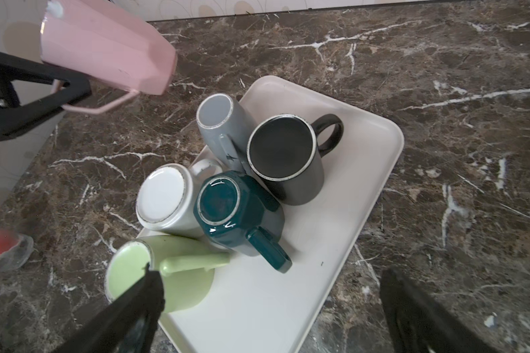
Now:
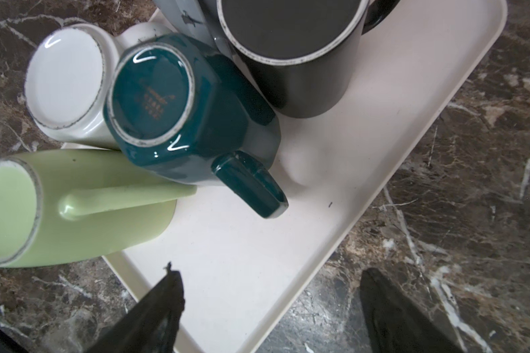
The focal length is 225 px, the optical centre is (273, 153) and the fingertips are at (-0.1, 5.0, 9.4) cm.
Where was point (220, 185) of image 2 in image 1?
[248, 250]
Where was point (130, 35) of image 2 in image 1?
[196, 167]
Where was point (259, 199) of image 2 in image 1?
[273, 257]
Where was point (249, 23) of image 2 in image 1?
[263, 162]
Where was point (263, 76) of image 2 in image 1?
[271, 185]
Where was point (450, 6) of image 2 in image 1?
[375, 134]
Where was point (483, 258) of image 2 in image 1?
[431, 293]
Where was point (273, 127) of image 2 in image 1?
[279, 212]
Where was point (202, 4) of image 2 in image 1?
[237, 149]
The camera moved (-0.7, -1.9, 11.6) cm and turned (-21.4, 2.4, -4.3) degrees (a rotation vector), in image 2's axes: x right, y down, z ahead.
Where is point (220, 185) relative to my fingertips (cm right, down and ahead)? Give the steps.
Match in image 1: (248, 250)
Lens distortion: small, but non-square pixels can throw off triangulation
Depth ≈ 15.8 cm
Right of the camera = (x - centre x) · depth / focal length = (220 - 273) · 15.8 / 225 = -3.7 cm
Down from the camera = (y - centre y) · depth / focal length = (185 - 153) · 15.8 / 225 = 2.2 cm
Offset = (right, down, depth) - fingertips = (-3.7, 2.2, 15.8) - (-0.1, 5.0, 9.4) = (-3.6, -2.8, 6.4) cm
Between the fingers? no
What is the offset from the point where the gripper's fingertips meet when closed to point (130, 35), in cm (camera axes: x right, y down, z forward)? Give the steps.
Match in image 1: (196, 167)
Lens distortion: small
With the camera's turn undone = (196, 167) rotated by (21.4, -2.4, 4.3) degrees = (183, 73)
Parallax in x = 183 - 130 = 53 px
Pixels from centre = 183 - 273 = -90 px
Depth = (focal length · move right - pixels from centre · move ahead) / parallax = (225 · (-0.7) - (-90) · 11.6) / 53 = (-157.5 - (-1044)) / 53 = 886.5 / 53 = 16.7 cm
Right of the camera ≈ -10.8 cm
Down from the camera ≈ -8.2 cm
Offset = (right, down, depth) - fingertips = (-10.8, -8.2, 16.7) - (-0.1, 5.0, 9.4) = (-10.7, -13.2, 7.3) cm
Between the fingers? no
